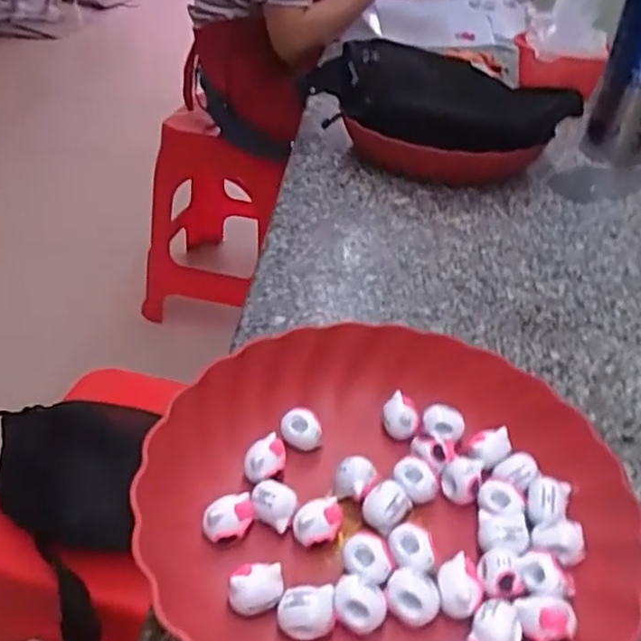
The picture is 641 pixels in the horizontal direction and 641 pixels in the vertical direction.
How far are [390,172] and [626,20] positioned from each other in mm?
322

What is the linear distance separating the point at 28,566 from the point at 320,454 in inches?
14.35

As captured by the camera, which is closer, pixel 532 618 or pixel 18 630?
pixel 532 618

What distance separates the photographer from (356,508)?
1.236 ft

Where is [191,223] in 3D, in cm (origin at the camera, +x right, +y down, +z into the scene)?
(-41.4, -31.1, 213.9)

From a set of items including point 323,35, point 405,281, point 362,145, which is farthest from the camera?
point 323,35

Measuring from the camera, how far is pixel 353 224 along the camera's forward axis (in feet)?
2.144

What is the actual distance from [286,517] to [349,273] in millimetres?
271

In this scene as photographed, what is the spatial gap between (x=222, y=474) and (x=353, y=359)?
11.3cm

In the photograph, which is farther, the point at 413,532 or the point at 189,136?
the point at 189,136

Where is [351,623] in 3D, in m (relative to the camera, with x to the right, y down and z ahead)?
(0.014, 0.138, 0.313)

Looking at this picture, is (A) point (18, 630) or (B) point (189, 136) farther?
(B) point (189, 136)

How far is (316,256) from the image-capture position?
60.0 cm

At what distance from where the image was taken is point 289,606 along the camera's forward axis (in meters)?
0.309

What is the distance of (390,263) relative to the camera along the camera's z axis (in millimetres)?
592

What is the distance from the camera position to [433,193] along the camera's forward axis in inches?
28.53

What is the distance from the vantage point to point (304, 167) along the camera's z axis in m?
0.756

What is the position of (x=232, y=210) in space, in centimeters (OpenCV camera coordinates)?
(-27.4, -34.6, 208.4)

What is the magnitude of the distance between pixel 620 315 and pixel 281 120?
1.058 meters

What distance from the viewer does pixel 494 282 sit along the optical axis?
22.96 inches

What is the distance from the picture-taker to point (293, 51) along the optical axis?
50.25 inches

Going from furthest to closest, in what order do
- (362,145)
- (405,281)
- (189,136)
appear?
(189,136), (362,145), (405,281)

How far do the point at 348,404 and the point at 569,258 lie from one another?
1.020 ft
